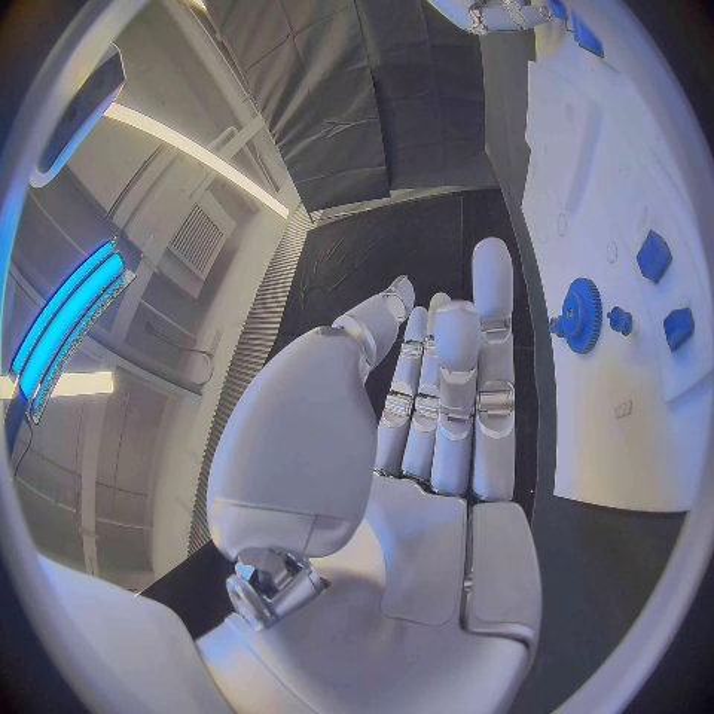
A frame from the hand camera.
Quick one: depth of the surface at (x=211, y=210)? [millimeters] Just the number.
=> 1435
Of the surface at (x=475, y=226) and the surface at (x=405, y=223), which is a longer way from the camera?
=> surface at (x=405, y=223)
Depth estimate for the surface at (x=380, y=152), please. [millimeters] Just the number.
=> 968
